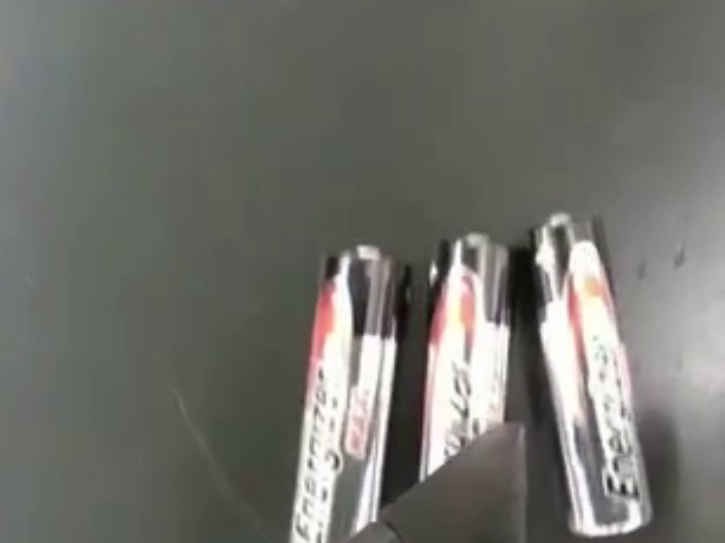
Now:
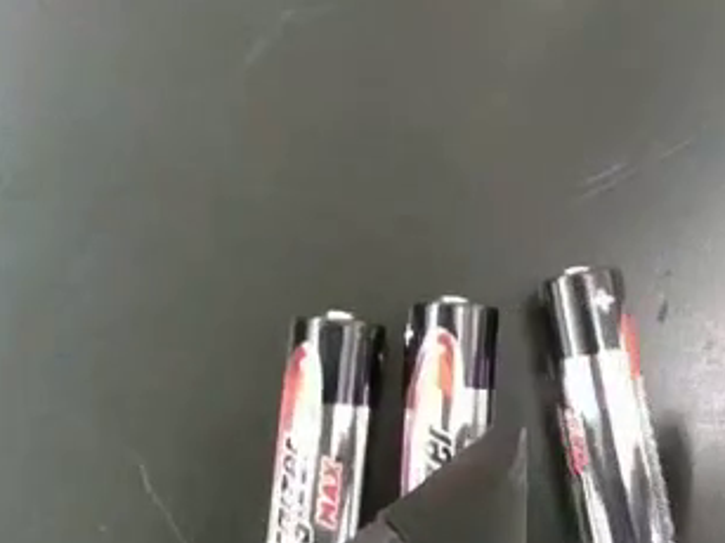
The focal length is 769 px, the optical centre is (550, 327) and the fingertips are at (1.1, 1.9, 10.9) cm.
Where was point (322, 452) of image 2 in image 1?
[351, 382]
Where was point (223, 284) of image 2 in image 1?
[258, 212]
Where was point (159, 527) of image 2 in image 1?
[197, 453]
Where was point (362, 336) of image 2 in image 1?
[390, 273]
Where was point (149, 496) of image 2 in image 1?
[186, 425]
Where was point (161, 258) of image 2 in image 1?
[197, 185]
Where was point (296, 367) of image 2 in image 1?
[327, 299]
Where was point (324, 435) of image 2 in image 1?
[354, 366]
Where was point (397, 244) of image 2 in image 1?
[427, 175]
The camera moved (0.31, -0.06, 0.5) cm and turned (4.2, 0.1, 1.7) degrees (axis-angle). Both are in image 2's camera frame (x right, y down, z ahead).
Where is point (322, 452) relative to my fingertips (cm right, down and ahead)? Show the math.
Match in image 1: (351, 382)
Lens distortion: small
Without the rotation = (351, 382) rotated by (-4.2, -0.1, -1.7) degrees = (350, 445)
Parallax in x = 350 - 322 = 28 px
Pixels from centre = 350 - 550 = -200 px
Depth = (focal length · move right - pixels from centre · move ahead) / parallax = (769 · 0.31 - (-200) · 0.5) / 28 = (238.39 - (-100)) / 28 = 338.39 / 28 = 12.1 cm
Right of the camera = (x - centre x) · depth / focal length = (322 - 550) · 12.1 / 769 = -3.6 cm
Down from the camera = (y - centre y) · depth / focal length = (452 - 327) · 12.1 / 769 = 2.0 cm
From the fingertips = (right, down, depth) - fingertips = (-3.6, 2.0, 12.1) - (1.1, 1.9, 10.9) = (-4.7, 0.1, 1.2) cm
Is that point where the fingertips would close? maybe
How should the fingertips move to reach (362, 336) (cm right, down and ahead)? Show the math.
Match in image 1: (390, 273)
Lens distortion: small
Without the rotation = (390, 273) rotated by (-4.2, -0.1, -1.7) degrees = (388, 334)
Parallax in x = 388 - 362 = 26 px
Pixels from centre = 388 - 550 = -162 px
Depth = (focal length · move right - pixels from centre · move ahead) / parallax = (769 · 0.31 - (-162) · 0.5) / 26 = (238.39 - (-81)) / 26 = 319.39 / 26 = 12.3 cm
Right of the camera = (x - centre x) · depth / focal length = (362 - 550) · 12.3 / 769 = -3.0 cm
Down from the camera = (y - centre y) · depth / focal length = (336 - 327) · 12.3 / 769 = 0.1 cm
From the fingertips = (right, down, depth) - fingertips = (-3.0, 0.1, 12.3) - (1.1, 1.9, 10.9) = (-4.1, -1.8, 1.4) cm
Is that point where the fingertips would close? no
